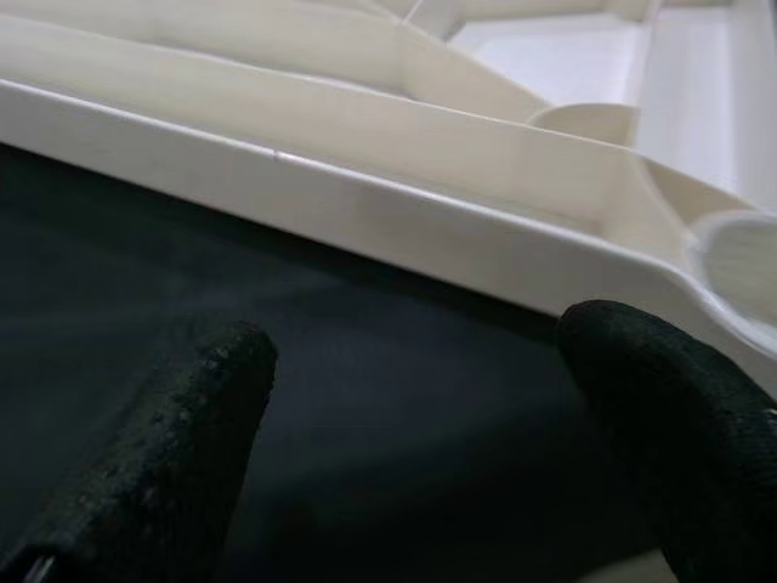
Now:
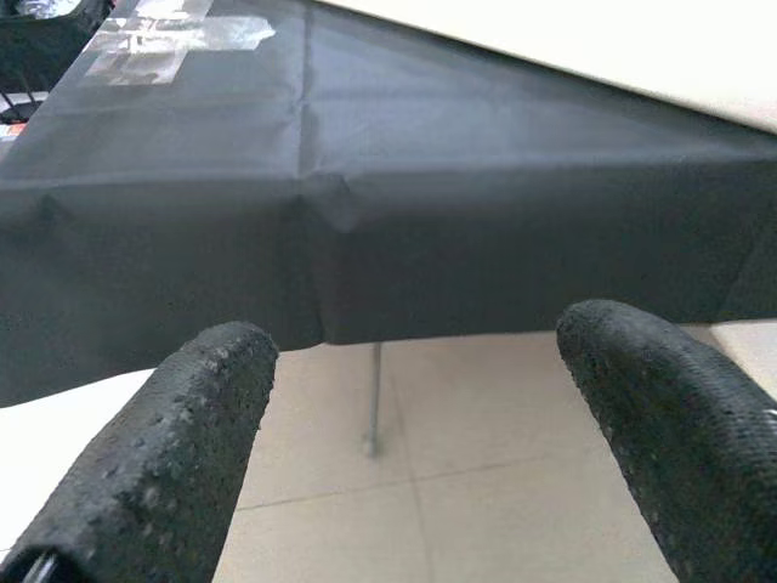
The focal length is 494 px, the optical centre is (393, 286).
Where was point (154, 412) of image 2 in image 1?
on the gripper
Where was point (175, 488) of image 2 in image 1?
on the gripper
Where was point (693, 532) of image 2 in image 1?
on the gripper
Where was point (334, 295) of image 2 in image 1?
out of view
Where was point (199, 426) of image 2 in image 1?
on the gripper
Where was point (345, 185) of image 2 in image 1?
out of view
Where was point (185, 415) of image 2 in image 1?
on the gripper
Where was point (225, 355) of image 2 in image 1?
on the gripper
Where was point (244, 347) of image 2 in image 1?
on the gripper
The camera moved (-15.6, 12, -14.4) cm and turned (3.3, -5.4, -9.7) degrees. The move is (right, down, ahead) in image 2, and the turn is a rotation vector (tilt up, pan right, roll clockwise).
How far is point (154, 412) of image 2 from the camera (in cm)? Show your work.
Same point in image 1: it moves with the camera, so can't triangulate
Estimated depth ≈ 6.5 cm
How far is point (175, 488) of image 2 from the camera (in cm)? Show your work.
Same point in image 1: it moves with the camera, so can't triangulate
Estimated depth ≈ 6.0 cm
